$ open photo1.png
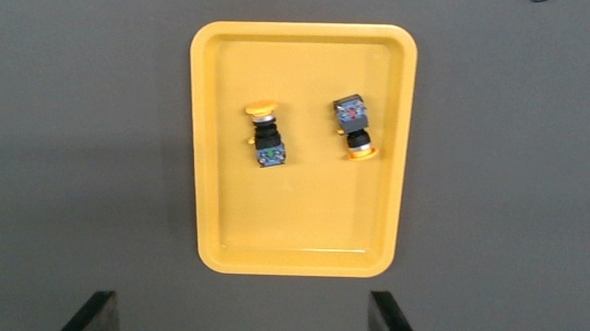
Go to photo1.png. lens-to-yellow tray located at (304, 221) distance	59.8 centimeters
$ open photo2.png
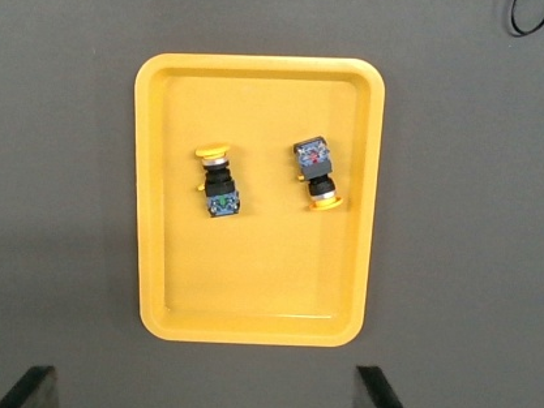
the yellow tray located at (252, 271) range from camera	61.8 centimeters
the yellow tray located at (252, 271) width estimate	26.7 centimeters
